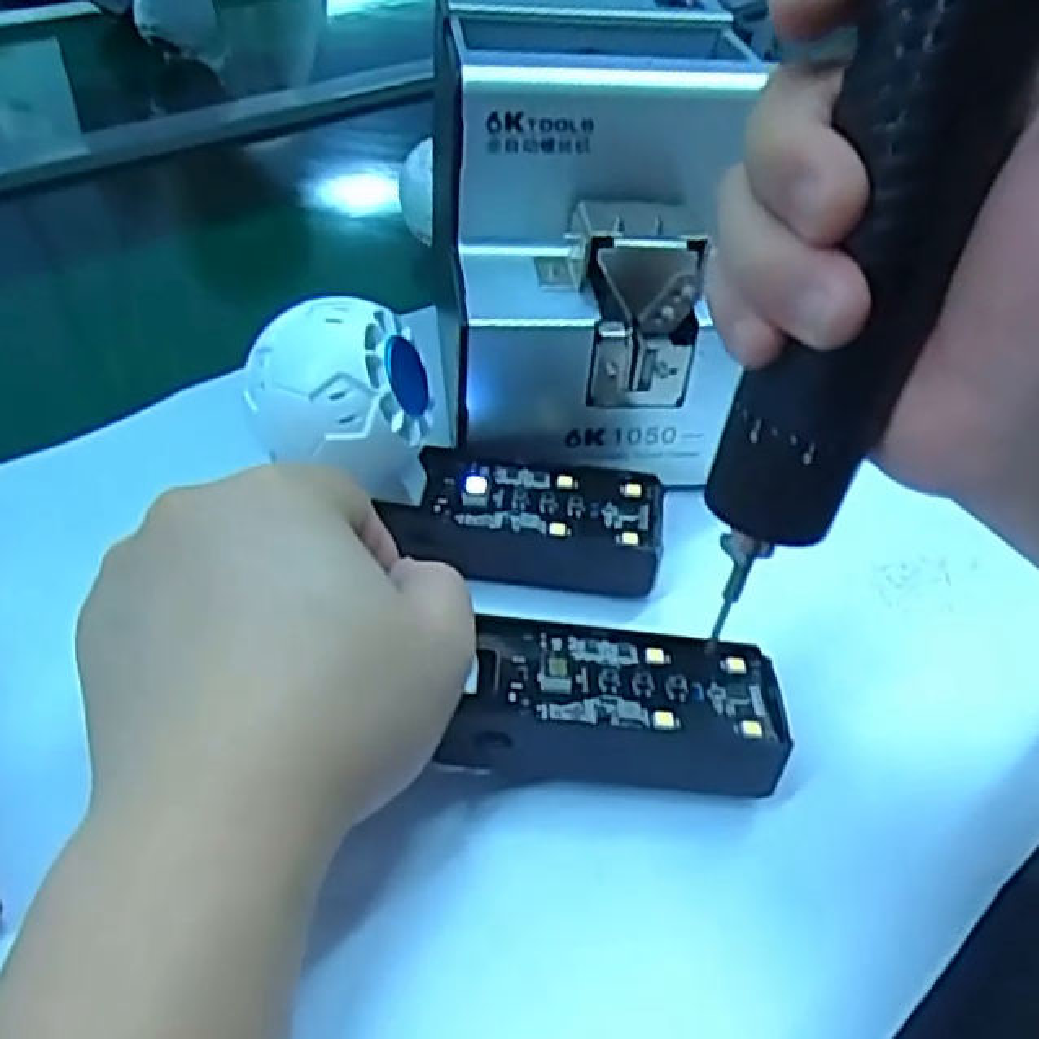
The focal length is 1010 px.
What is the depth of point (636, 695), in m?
0.290
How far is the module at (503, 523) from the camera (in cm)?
37.0
